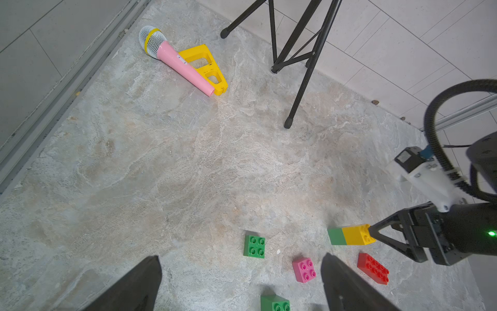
Suppose the robot is aiming for the green brick near (254, 249) but is positioned above the yellow lego brick near (356, 233) by mistake. To fix this, should it move right or left?
left

Suppose the frame were flipped horizontally; would the yellow lego brick near (356, 233) then be rightward of the green brick near (254, 249)?
no

